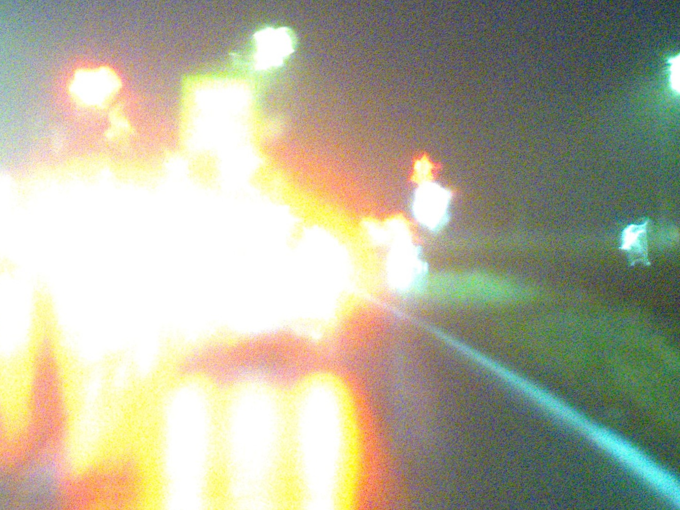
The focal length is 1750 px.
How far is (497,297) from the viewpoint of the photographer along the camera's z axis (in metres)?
31.3

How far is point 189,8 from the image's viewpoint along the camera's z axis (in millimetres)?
67241

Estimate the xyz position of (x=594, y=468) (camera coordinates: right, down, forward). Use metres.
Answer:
(1.48, 1.23, 10.11)

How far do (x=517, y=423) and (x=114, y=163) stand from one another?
185 feet

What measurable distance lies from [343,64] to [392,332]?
5180 cm

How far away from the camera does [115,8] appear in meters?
67.0

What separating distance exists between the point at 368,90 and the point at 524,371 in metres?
52.3

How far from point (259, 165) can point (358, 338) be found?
51.5 meters

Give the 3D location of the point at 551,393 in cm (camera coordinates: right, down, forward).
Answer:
(170, 111, 1399)

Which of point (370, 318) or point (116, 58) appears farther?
point (116, 58)

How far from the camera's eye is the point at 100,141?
6724cm

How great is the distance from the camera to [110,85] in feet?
218

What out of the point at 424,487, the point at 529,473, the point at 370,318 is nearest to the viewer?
the point at 424,487

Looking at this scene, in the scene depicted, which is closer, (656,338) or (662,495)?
(662,495)

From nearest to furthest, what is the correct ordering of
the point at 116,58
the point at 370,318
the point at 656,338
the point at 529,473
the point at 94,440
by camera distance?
the point at 529,473 → the point at 94,440 → the point at 370,318 → the point at 656,338 → the point at 116,58

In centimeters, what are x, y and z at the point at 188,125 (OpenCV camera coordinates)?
(-584, -499, 6758)

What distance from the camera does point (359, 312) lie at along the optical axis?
1665cm

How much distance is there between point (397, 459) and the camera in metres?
10.4

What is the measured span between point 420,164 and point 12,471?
6097cm

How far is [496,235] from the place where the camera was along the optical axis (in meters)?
69.9

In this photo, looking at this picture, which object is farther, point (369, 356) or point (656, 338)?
point (656, 338)

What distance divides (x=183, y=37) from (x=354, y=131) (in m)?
7.50

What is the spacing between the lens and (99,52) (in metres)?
67.0
